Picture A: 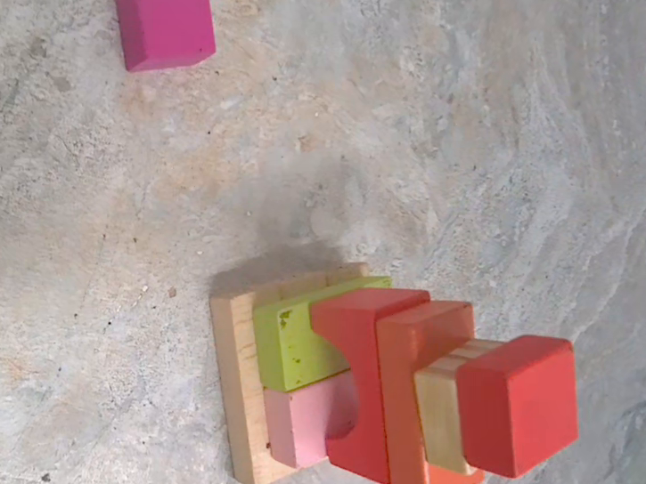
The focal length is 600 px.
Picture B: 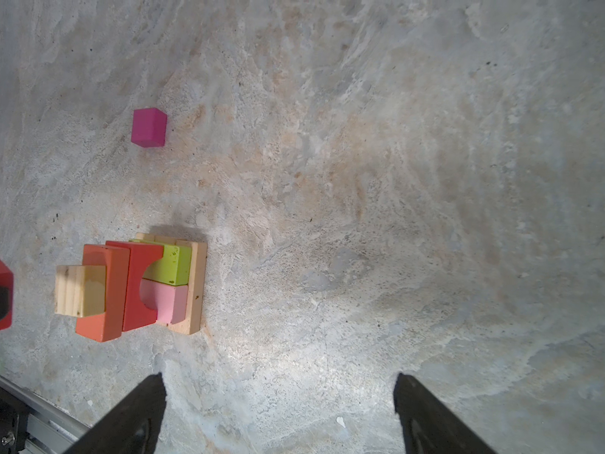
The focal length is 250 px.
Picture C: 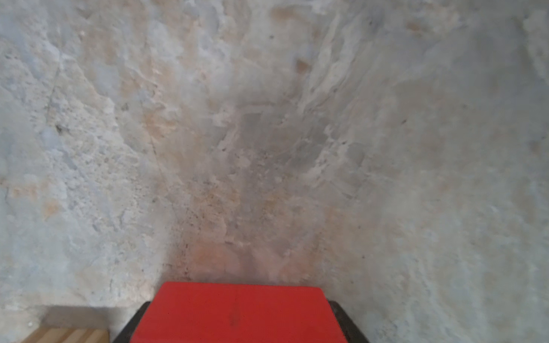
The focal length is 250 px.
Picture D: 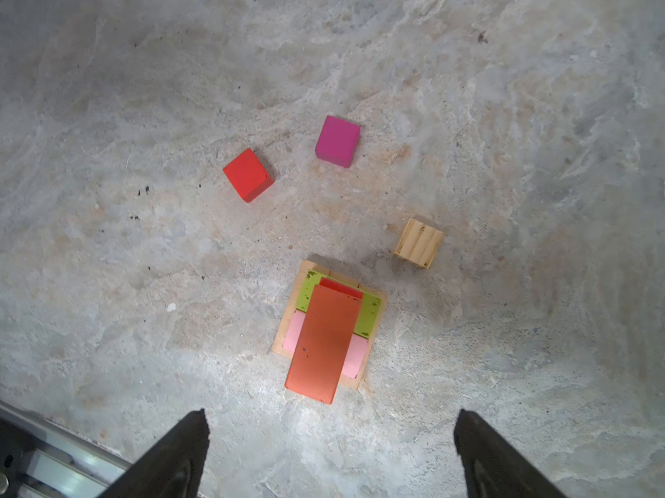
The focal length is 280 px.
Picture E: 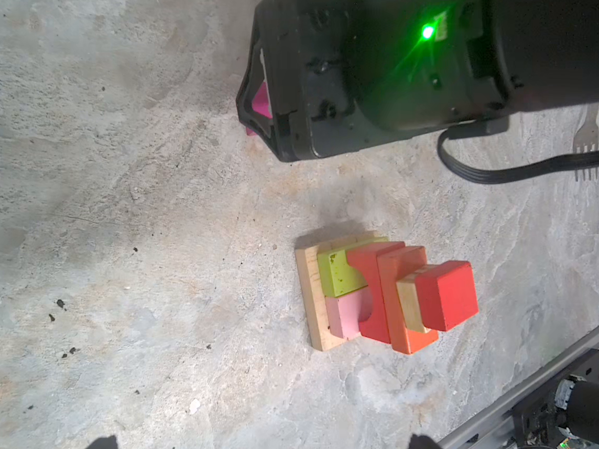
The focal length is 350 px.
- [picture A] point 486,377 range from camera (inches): 7.4
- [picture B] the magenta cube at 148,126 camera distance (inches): 9.3
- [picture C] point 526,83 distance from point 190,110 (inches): 4.7
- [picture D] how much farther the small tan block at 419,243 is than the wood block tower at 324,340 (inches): 2.6
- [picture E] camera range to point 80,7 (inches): 8.0
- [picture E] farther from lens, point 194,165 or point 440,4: point 194,165
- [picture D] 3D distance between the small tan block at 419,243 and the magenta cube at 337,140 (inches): 4.1
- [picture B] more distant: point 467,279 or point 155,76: point 155,76
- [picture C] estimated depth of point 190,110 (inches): 3.5
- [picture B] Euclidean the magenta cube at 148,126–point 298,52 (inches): 5.9
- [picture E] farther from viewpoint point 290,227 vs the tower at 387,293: point 290,227
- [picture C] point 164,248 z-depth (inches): 3.7
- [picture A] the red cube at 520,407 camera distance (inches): 7.4
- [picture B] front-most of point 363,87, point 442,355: point 442,355
